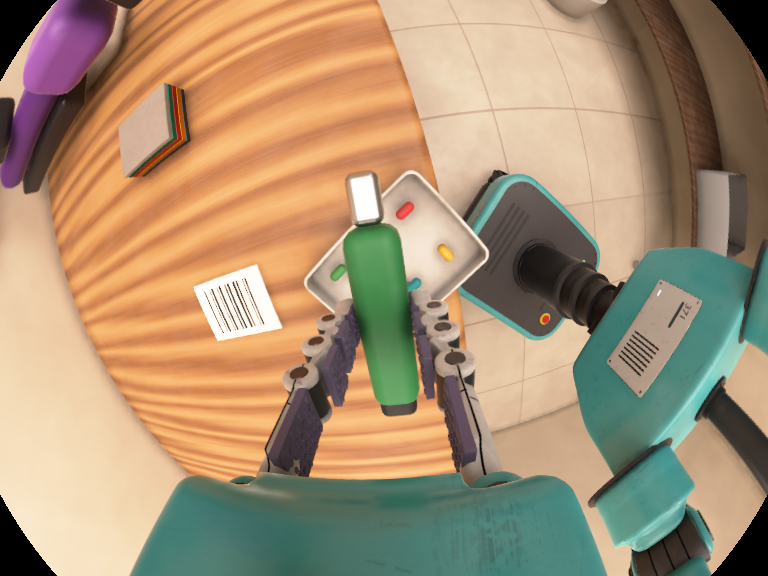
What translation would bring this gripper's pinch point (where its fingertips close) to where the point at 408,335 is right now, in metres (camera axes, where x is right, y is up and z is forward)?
(0.014, -0.006, 0.000)

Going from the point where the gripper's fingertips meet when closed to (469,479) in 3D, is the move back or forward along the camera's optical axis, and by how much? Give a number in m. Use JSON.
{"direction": "back", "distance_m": 0.097}

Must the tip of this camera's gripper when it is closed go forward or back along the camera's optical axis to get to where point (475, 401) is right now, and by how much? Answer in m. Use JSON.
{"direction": "back", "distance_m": 0.072}

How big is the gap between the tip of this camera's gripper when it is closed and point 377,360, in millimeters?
22

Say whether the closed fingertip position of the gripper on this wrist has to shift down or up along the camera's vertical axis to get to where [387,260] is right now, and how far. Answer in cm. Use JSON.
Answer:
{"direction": "up", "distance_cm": 3.5}

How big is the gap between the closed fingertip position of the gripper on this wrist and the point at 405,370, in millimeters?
32

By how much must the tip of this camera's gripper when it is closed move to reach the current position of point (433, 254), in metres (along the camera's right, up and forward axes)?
(0.048, 0.054, 0.105)

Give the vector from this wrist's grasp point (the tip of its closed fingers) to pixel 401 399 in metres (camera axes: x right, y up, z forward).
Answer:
(0.011, -0.052, 0.012)

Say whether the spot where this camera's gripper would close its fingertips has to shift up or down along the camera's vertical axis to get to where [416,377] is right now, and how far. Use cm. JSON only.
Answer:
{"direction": "down", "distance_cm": 3.6}

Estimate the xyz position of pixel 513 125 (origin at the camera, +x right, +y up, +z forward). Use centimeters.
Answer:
(52.9, 66.3, 83.9)

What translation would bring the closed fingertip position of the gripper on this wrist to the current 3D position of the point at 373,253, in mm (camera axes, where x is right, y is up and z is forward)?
(-5, 38, -18)

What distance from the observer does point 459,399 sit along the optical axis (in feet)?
0.234

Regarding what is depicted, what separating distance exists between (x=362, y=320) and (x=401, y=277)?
32 mm

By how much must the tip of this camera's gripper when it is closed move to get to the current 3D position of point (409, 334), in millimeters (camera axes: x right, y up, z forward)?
(15, -6, 1)

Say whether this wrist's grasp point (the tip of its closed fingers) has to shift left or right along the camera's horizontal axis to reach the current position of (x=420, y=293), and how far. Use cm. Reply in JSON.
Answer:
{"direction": "right", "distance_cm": 2.1}

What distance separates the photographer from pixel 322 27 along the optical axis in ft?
0.565

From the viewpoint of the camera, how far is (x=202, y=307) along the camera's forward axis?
284 millimetres

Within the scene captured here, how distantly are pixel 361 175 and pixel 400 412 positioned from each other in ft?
0.498

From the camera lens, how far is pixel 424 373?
0.317ft

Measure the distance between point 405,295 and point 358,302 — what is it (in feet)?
0.084
